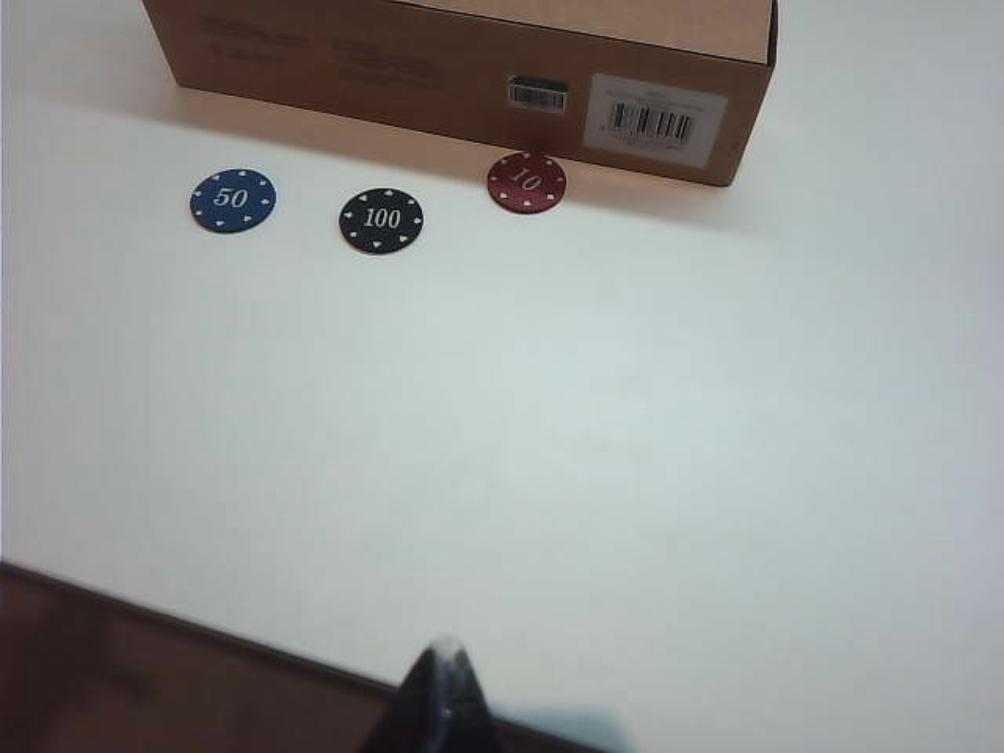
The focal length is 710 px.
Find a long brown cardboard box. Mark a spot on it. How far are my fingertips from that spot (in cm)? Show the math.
Where the fingertips would meet: at (444, 652), depth ~ 9.6 cm
Long brown cardboard box: at (457, 71), depth ~ 32.9 cm
Forward = object depth - fingertip depth = 32.9 - 9.6 = 23.3 cm
Right of the fingertips ~ -1.6 cm
Down from the fingertips ~ -17.6 cm
Distance = sqrt(forward**2 + right**2 + down**2) = sqrt(23.3**2 + (-1.6)**2 + (-17.6)**2) = 29.2 cm
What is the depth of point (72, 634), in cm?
23.8
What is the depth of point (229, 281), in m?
0.31
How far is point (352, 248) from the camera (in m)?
0.32
